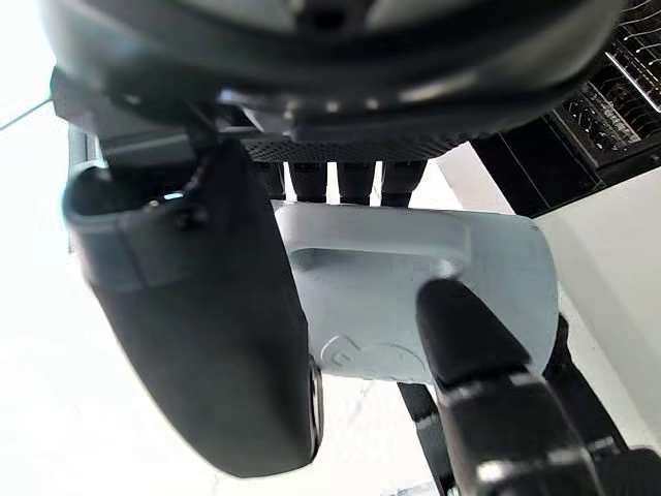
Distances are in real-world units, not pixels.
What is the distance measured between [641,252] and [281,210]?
36.4cm

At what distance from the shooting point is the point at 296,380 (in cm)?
6.7

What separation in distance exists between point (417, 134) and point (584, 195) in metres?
0.35

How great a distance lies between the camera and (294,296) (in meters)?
0.07

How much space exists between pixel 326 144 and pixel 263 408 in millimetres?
61

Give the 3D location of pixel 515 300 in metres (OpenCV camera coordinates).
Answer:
(0.058, 0.015, 0.101)

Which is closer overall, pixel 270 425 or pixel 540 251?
pixel 270 425

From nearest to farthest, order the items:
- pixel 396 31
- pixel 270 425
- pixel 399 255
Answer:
pixel 396 31 < pixel 270 425 < pixel 399 255

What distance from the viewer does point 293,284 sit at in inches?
2.57

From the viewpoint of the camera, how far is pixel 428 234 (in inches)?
3.65

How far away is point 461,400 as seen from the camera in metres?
0.07

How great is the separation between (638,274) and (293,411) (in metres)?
0.37

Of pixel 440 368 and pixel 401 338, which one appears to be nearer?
pixel 440 368

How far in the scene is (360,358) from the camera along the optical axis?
0.358 ft

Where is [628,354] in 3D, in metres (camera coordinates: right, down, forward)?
(0.251, 0.087, 0.265)

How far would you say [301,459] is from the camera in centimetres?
7.5

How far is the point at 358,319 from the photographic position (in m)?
0.10

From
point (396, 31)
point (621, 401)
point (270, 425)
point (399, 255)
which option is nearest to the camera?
point (396, 31)

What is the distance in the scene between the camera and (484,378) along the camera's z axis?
0.220 ft

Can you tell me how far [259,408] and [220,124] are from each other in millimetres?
55

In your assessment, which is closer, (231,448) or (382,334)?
(231,448)

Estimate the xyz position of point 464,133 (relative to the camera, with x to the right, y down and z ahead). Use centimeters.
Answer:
(2.7, -2.6, 6.7)

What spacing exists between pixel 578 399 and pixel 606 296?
22.4 centimetres
